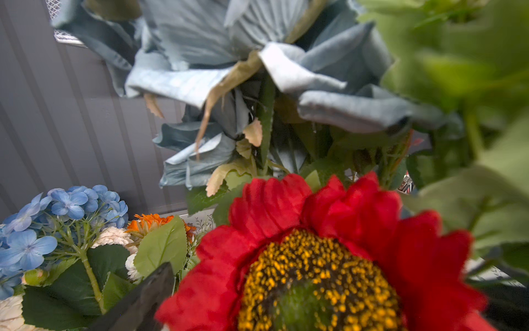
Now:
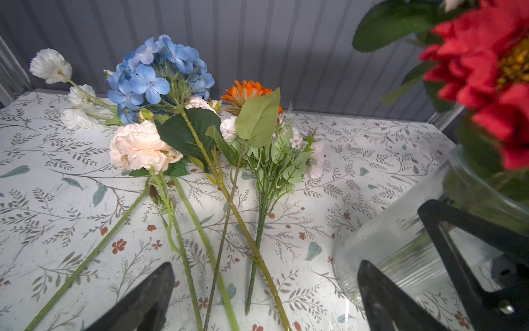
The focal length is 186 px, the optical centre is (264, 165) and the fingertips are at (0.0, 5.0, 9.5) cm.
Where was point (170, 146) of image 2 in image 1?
[40, 327]
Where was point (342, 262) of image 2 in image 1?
out of view
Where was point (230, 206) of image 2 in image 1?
out of view
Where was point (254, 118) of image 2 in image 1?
[158, 249]
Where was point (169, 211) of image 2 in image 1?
out of view
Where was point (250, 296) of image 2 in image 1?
out of view
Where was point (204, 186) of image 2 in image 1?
out of view
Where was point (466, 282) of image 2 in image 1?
out of view
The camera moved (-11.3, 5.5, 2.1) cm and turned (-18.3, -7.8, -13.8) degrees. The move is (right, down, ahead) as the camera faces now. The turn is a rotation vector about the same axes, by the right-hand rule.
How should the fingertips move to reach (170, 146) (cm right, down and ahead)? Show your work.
In image 1: (40, 327)
Lens distortion: small
Corrected for the turn = (40, 327) rotated by (18.3, 7.8, 13.8) degrees = (101, 193)
Parallax in x = 101 - 170 = -69 px
Pixels from centre = 101 - 264 = -163 px
Depth = (focal length · move right - pixels from centre · move ahead) / parallax = (186 · (-11.3) - (-163) · 2.1) / (-69) = (-2101.8 - (-342.3)) / (-69) = -1759.5 / (-69) = 25.5 cm
Right of the camera ≈ -12.9 cm
Down from the camera ≈ -2.4 cm
From the fingertips = (right, down, depth) - fingertips = (-12.9, -2.4, 25.5) - (0.0, 5.0, 9.5) = (-12.9, -7.4, 16.0) cm
Is that point where the fingertips would close? no
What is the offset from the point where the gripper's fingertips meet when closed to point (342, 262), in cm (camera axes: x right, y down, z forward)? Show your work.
In image 1: out of view, so can't triangulate
Depth ≈ 25.1 cm
Right of the camera ≈ 10.6 cm
Down from the camera ≈ 12.3 cm
From the fingertips = (right, down, depth) - fingertips = (10.6, 12.3, 25.1) - (0.0, 5.0, 9.5) = (10.6, 7.3, 15.6) cm
Is that point where the fingertips would close? no
